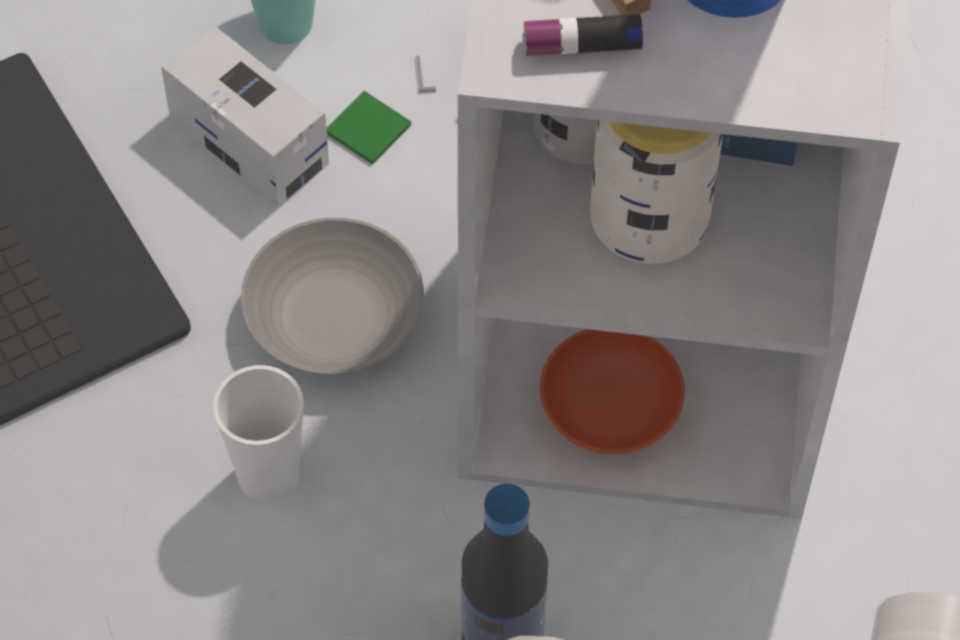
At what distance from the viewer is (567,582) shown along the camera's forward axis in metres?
1.89

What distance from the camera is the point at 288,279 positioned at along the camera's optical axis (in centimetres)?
201.7

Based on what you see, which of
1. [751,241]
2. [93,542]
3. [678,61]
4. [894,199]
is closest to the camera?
[678,61]

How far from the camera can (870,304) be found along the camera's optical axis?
2019 mm

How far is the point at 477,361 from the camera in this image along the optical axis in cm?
182.6

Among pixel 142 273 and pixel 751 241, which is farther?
pixel 142 273

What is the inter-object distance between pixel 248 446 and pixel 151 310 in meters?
0.22

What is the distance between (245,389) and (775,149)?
42.8 centimetres

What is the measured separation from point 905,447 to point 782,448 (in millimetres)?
97

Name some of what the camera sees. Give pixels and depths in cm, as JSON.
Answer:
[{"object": "box", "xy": [246, 115], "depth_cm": 202.0}, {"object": "bottle", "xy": [504, 572], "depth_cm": 171.5}]

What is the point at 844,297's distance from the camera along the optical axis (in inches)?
64.80

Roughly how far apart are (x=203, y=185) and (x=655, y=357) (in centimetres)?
40.3

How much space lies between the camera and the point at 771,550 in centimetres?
190.9

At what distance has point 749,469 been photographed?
6.335 feet

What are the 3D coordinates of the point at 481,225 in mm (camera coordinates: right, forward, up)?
(1, 1696, 63)

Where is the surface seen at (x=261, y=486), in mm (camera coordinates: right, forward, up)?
(-163, 1896, -124)

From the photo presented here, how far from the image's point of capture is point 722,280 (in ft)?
5.68

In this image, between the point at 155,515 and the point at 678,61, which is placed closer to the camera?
the point at 678,61
